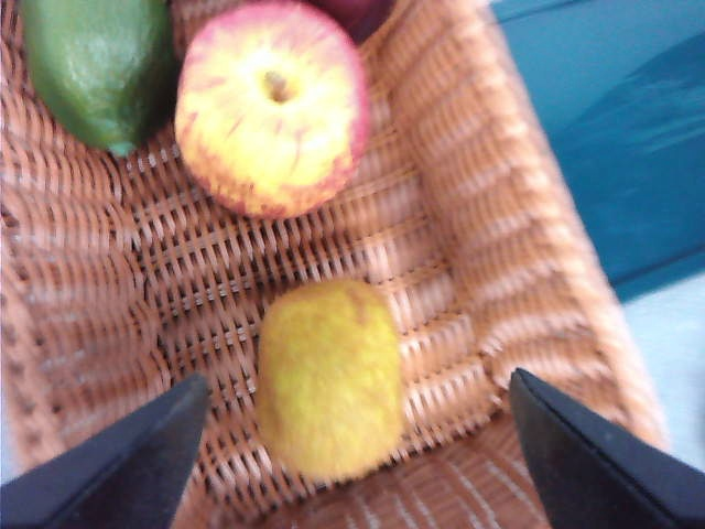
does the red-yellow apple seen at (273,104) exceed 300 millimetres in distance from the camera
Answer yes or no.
no

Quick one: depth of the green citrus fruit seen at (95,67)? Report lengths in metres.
Along the camera's viewing axis, the green citrus fruit seen at (95,67) is 0.179 metres out.

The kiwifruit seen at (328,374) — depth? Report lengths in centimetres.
The distance from the camera to the kiwifruit seen at (328,374) is 16.3 centimetres.

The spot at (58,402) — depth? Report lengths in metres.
Seen from the camera, the spot at (58,402) lies at a depth of 0.160 metres.

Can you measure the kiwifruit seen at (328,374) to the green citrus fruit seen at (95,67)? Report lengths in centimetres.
A straight line from the kiwifruit seen at (328,374) to the green citrus fruit seen at (95,67) would be 13.6 centimetres long.

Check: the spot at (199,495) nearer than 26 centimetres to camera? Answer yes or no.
yes

